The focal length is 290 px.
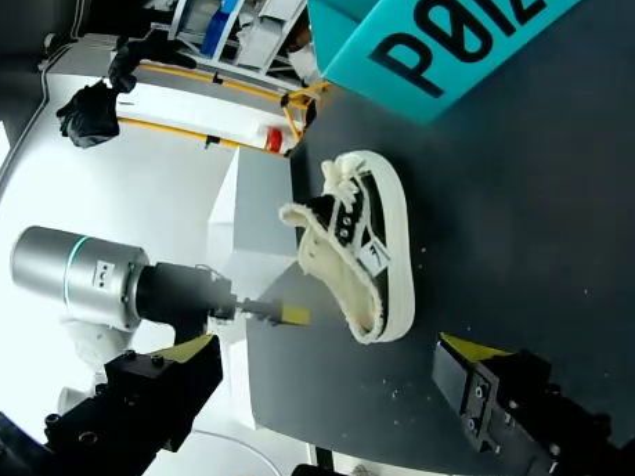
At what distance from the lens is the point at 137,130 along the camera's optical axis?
176.3 centimetres

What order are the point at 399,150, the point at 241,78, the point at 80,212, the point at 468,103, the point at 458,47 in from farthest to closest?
the point at 241,78 → the point at 80,212 → the point at 399,150 → the point at 468,103 → the point at 458,47

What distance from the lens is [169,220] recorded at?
1.699 meters

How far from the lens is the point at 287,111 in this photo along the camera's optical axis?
214.2 centimetres

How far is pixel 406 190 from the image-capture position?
14.14 inches

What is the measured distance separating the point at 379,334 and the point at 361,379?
4.68 inches

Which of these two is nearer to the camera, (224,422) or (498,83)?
(498,83)

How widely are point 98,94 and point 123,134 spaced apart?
64.9 centimetres

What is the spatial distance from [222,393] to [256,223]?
52.41 inches

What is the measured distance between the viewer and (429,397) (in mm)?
268

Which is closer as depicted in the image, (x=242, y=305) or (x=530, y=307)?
(x=530, y=307)

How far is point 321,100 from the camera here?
7.290 ft

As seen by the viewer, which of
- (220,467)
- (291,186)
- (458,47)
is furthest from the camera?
(220,467)

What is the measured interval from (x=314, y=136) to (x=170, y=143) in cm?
169.1

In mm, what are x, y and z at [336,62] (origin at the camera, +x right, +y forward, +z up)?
(18, 250, 172)

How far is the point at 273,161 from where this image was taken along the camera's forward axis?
0.715 meters

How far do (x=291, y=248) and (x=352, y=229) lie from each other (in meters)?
0.304

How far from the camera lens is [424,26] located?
0.678 ft

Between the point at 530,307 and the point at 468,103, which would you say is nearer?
the point at 530,307

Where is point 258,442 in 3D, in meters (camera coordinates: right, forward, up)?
(-0.368, 1.410, -1.217)

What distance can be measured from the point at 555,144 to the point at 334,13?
16.19 inches

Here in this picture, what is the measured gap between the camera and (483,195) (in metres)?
0.256

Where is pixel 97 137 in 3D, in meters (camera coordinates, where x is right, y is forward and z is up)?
(-1.191, 1.175, 0.536)
